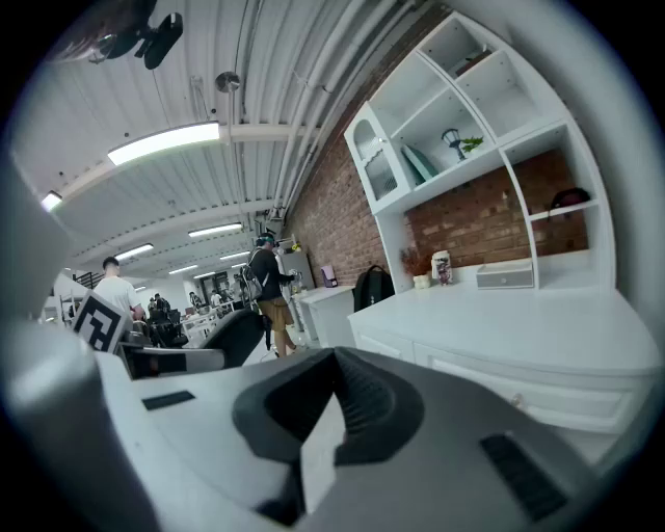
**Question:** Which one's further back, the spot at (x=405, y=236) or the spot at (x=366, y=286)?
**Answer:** The spot at (x=366, y=286)

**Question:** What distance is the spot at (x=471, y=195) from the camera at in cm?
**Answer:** 63.3 cm

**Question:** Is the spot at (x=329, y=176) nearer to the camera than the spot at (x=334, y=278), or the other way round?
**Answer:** The spot at (x=329, y=176)

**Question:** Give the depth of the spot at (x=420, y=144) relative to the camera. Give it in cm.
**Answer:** 69.1 cm

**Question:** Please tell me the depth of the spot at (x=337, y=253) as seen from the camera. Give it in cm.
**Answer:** 206.3 cm

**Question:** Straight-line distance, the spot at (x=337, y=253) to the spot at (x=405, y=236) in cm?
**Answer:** 116.3 cm

